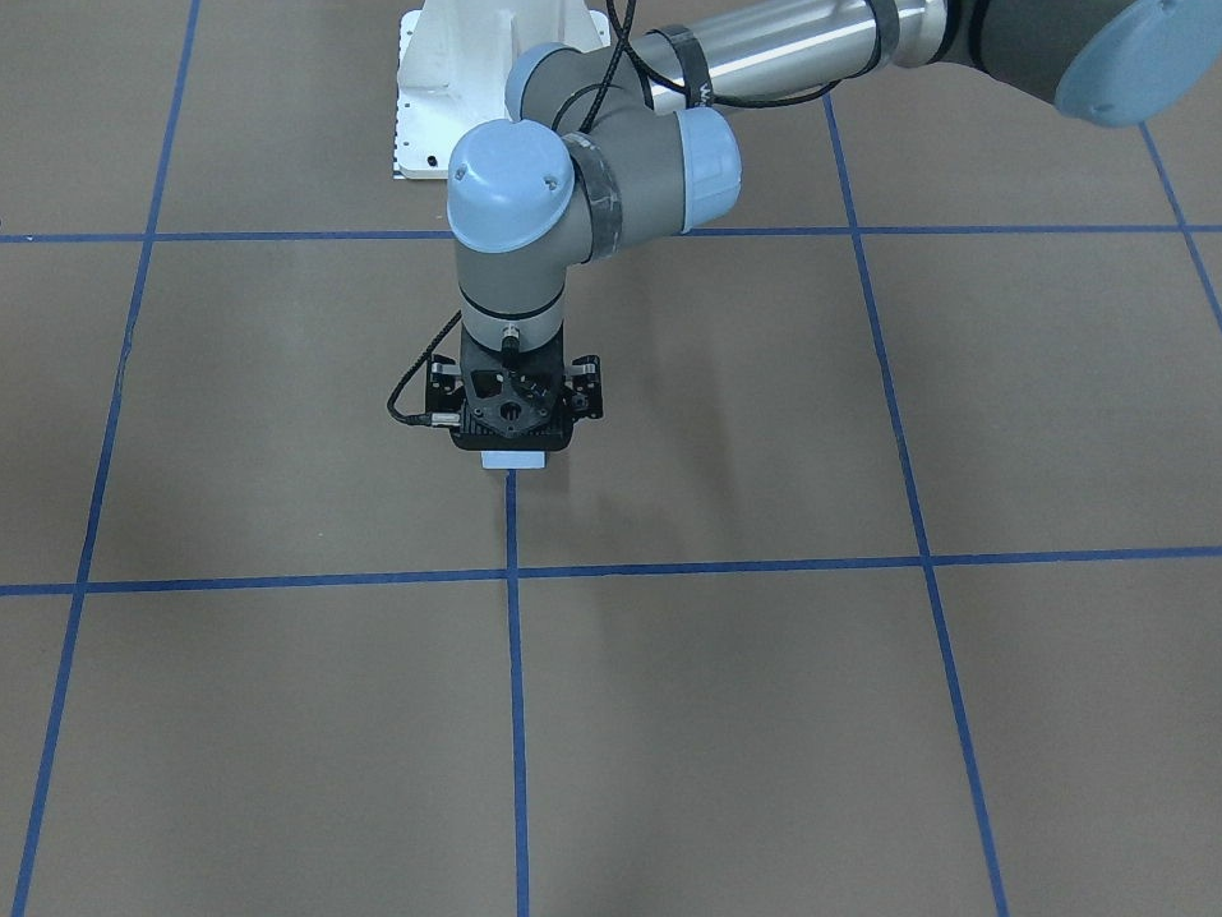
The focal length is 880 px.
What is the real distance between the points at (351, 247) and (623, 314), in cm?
31.2
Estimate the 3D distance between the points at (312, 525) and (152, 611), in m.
0.159
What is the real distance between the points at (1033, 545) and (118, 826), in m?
0.875
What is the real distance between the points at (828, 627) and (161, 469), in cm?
65.9
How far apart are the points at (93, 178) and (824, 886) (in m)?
1.051
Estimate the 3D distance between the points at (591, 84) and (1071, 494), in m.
0.638
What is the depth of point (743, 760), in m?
0.776
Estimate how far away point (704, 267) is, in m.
0.999
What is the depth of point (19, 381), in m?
0.890
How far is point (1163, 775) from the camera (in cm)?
78.4
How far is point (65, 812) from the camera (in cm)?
73.2
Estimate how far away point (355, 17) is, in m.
1.124
